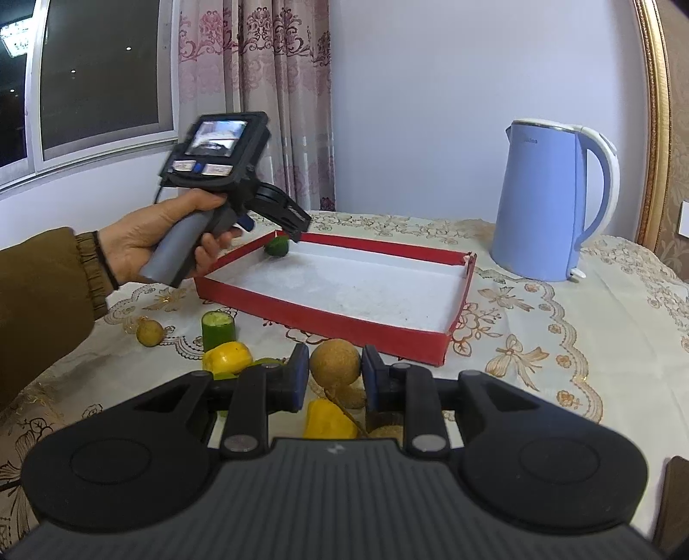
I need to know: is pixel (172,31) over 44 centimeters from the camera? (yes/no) Yes
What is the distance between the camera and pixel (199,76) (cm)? 85.0 centimeters
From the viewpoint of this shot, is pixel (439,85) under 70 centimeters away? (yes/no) No
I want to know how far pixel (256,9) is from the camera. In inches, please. 32.0 inches
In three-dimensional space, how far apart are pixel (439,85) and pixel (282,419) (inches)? 47.1 inches
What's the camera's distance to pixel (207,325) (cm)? 28.6 centimeters
